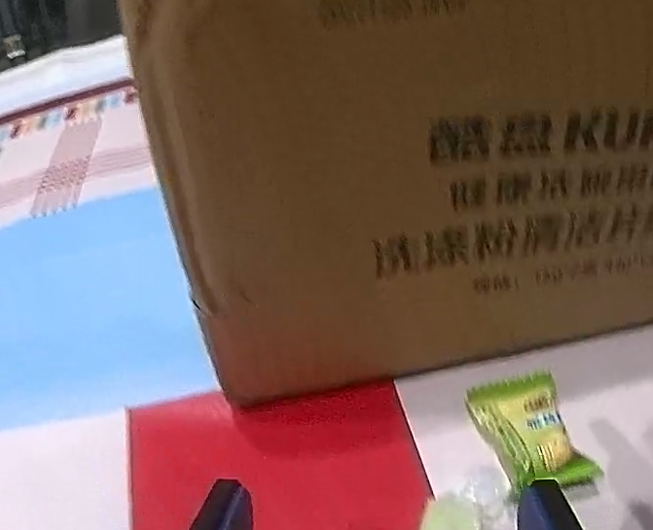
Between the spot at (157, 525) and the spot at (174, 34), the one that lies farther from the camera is the spot at (157, 525).
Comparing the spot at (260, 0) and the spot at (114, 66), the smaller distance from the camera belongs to the spot at (260, 0).
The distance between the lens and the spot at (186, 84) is 126 millimeters.
